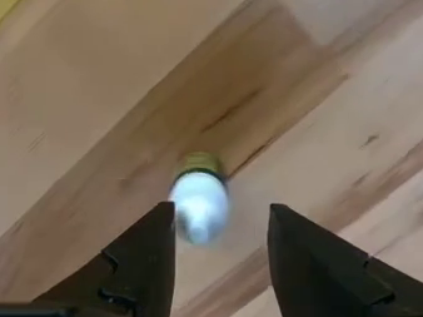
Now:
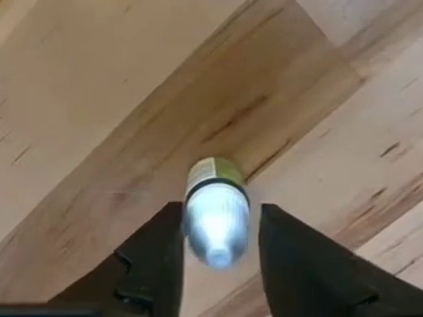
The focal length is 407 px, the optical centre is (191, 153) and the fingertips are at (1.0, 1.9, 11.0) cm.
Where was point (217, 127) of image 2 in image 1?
[214, 118]
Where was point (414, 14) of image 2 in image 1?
[389, 19]
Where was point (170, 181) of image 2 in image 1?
[171, 168]
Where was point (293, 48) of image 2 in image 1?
[282, 48]
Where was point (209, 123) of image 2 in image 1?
[207, 115]
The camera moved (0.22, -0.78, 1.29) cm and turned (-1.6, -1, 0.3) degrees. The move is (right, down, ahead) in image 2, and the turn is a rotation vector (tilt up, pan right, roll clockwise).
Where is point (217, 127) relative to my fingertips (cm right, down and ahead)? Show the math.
Same point in image 1: (214, 118)
Lens distortion: small
Corrected for the turn = (214, 118) rotated by (1.6, 1, -0.3) degrees = (221, 106)
Disparity in y = 106 − 127 = -21 px
Pixels from centre = 106 − 153 = -47 px
Depth = (focal length × move down − pixels from centre × move ahead) / disparity = (407 × (-0.78) − (-47) × 1.29) / (-21) = (-317.46 − (-60.63)) / (-21) = -256.83 / (-21) = 12.2 cm
Right of the camera = (x − centre x) × depth / focal length = (217 − 191) × 12.2 / 407 = 0.8 cm
Down from the camera = (y − centre y) × depth / focal length = (127 − 153) × 12.2 / 407 = -0.8 cm
Offset = (right, down, depth) − fingertips = (0.8, -0.8, 12.2) − (1.0, 1.9, 11.0) = (-0.2, -2.7, 1.2) cm
Between the fingers? no
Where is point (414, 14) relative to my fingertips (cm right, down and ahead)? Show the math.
Same point in image 1: (389, 19)
Lens distortion: small
Corrected for the turn = (389, 19) rotated by (1.6, 1, -0.3) degrees = (399, 4)
Disparity in x = 399 − 414 = -15 px
Pixels from centre = 399 − 191 = 208 px
Depth = (focal length × move right − pixels from centre × move ahead) / disparity = (407 × 0.22 − 208 × 1.29) / (-15) = (89.54 − 268.32) / (-15) = -178.78 / (-15) = 11.9 cm
Right of the camera = (x − centre x) × depth / focal length = (414 − 191) × 11.9 / 407 = 6.5 cm
Down from the camera = (y − centre y) × depth / focal length = (14 − 153) × 11.9 / 407 = -4.1 cm
Offset = (right, down, depth) − fingertips = (6.5, -4.1, 11.9) − (1.0, 1.9, 11.0) = (5.5, -6.0, 0.9) cm
Between the fingers? no
